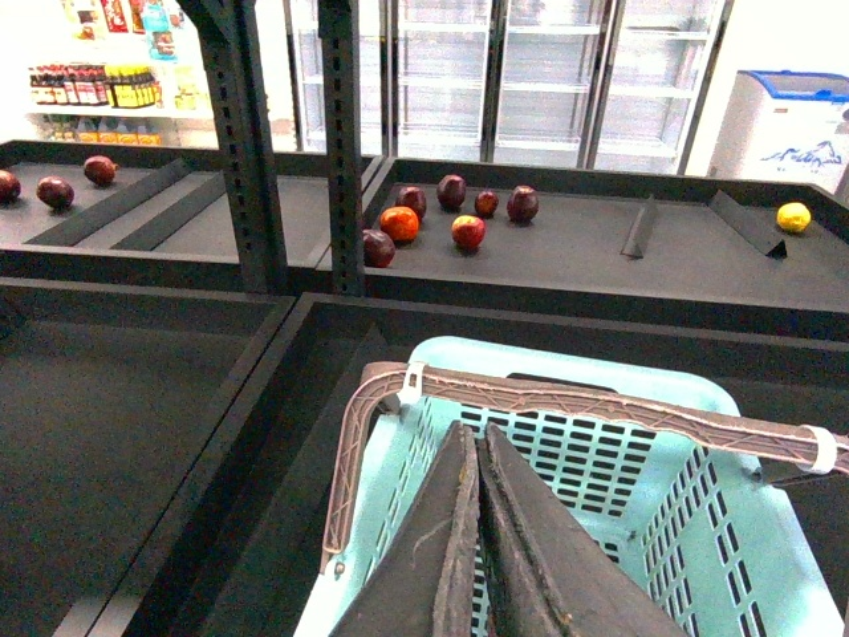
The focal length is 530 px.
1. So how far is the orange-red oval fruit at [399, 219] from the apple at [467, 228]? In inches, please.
It's about 5.9 in.
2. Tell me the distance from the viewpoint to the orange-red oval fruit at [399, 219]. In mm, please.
Roughly 1170 mm.
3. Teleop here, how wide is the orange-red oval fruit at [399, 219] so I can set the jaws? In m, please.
Around 0.086 m, I'd say.
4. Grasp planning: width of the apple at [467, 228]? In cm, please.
I'd put it at 7.3 cm.
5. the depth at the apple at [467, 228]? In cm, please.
116.2 cm from the camera.
